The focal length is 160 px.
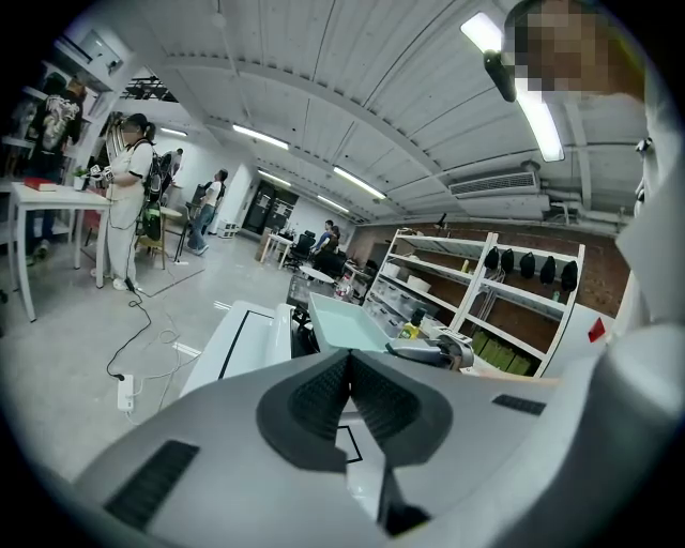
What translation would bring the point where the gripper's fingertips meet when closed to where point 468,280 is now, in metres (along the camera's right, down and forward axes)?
(1.710, 0.073, 1.821)

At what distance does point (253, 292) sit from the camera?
2332 mm

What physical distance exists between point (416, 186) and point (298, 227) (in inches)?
152.54

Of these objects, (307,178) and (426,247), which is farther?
(307,178)

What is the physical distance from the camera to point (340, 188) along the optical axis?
4.768m

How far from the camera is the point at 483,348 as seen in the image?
139.4 centimetres

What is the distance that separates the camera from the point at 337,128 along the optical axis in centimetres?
220.5

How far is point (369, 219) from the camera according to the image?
5576 mm

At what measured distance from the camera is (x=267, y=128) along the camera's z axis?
265.5cm

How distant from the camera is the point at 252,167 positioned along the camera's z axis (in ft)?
15.058

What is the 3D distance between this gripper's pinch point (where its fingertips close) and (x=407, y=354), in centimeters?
13.0

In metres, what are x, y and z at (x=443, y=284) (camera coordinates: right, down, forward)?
(1.751, 0.218, 2.600)

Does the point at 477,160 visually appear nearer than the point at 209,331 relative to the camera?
No

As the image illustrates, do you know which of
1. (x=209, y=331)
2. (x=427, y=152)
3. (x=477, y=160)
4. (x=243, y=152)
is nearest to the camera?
(x=209, y=331)

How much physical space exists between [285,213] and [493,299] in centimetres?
582.8

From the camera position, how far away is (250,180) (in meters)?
4.857

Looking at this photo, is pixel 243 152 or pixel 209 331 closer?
pixel 209 331

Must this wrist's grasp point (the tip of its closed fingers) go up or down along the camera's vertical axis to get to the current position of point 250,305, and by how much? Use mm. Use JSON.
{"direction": "down", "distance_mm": 57}

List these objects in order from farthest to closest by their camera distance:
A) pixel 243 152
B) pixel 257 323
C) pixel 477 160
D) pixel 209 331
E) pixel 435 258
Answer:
pixel 243 152 → pixel 435 258 → pixel 477 160 → pixel 209 331 → pixel 257 323

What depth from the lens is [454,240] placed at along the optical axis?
2.072 metres

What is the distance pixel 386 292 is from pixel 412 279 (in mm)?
574

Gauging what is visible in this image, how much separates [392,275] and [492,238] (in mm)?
1776

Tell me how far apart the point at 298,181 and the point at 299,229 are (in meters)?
1.663

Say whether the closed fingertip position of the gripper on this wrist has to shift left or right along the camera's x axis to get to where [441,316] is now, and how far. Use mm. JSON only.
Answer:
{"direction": "right", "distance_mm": 1590}

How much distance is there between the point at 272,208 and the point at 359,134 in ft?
13.062

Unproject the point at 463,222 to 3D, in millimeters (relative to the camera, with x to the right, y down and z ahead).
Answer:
(2260, -946, 2590)

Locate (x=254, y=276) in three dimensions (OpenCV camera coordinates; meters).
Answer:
(-1.753, 0.093, 2.899)
